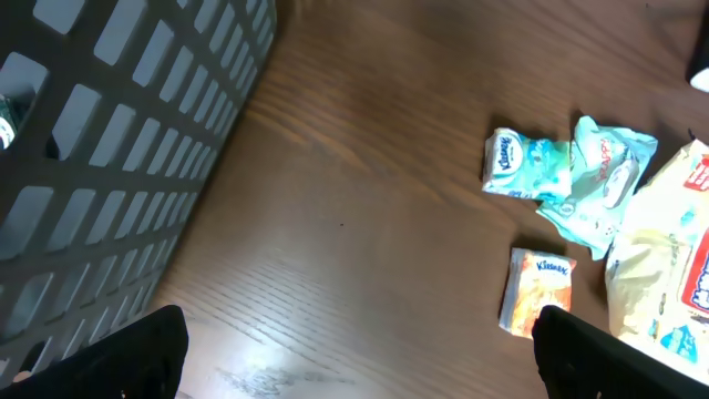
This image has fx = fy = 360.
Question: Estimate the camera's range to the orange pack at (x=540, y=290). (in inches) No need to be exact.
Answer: 12 inches

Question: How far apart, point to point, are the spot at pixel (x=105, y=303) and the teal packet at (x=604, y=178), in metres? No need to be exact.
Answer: 0.38 metres

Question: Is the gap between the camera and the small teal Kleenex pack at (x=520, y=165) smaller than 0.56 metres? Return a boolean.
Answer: true

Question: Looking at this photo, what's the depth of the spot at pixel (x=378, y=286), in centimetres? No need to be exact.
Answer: 33 centimetres

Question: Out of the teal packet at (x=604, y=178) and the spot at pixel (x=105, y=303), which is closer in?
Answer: the spot at pixel (x=105, y=303)

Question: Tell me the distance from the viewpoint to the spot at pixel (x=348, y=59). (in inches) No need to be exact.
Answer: 13 inches

